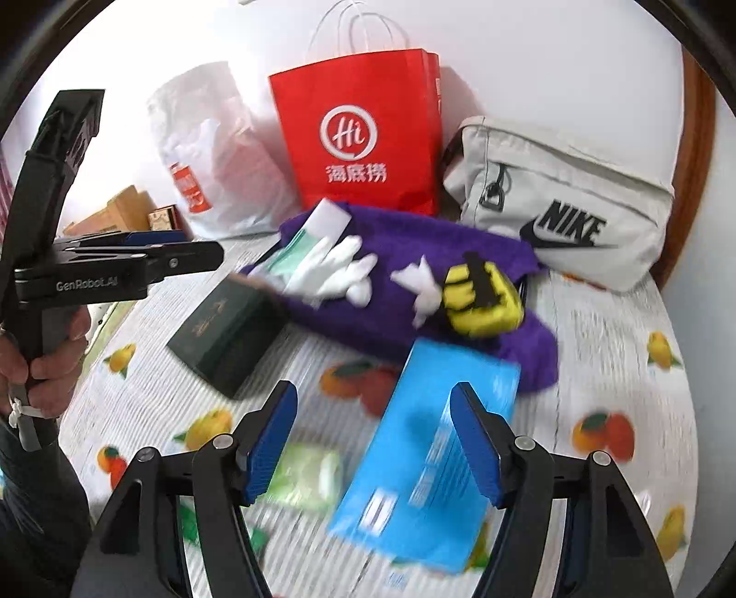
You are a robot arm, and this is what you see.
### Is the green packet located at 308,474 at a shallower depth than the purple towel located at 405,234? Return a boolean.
true

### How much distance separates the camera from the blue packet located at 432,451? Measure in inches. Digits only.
6.2

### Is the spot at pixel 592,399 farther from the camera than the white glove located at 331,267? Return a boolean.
false

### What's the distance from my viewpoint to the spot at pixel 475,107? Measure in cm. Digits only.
34.8

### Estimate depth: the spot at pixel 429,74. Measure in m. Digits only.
0.264

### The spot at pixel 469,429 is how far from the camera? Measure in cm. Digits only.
9.4

